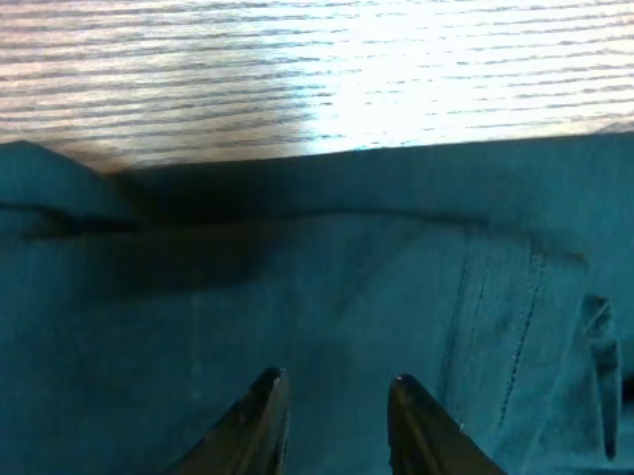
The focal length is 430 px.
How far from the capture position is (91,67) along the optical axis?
14.6 cm

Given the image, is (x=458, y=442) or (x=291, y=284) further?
(x=291, y=284)

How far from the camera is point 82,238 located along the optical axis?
0.492 feet

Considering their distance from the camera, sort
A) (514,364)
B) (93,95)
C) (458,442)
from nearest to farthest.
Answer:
(458,442) → (93,95) → (514,364)

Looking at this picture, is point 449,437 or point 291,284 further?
point 291,284

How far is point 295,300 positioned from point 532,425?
11.7cm

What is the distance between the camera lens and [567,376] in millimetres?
176

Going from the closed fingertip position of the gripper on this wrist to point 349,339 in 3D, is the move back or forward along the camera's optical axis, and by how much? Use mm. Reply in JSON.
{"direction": "forward", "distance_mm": 69}

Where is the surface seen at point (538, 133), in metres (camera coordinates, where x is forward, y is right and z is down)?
(0.161, 0.086, -0.040)

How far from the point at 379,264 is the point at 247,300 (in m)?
0.050

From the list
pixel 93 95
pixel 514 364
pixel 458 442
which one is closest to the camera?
pixel 458 442

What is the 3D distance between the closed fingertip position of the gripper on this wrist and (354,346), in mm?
71

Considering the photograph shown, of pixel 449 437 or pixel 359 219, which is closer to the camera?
pixel 449 437

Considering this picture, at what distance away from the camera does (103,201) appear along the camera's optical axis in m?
0.153

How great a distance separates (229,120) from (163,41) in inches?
1.29

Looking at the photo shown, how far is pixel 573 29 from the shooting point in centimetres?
15.4

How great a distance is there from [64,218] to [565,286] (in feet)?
0.624

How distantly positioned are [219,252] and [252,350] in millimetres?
39

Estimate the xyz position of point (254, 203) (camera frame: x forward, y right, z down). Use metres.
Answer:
(0.158, -0.023, -0.012)

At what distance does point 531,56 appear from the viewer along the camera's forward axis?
15.5 centimetres

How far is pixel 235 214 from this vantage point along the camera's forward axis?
6.26 inches

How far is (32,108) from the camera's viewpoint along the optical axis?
0.484 feet

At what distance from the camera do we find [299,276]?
0.159 metres

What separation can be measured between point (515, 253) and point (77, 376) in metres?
0.168

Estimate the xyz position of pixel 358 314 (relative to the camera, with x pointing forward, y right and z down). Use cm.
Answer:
(16.2, 1.6, 2.9)

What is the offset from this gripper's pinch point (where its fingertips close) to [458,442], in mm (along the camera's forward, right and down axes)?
(-34, 16, -4)

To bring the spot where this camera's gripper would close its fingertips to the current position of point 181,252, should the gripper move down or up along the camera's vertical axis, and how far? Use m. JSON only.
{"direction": "up", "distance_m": 0.029}
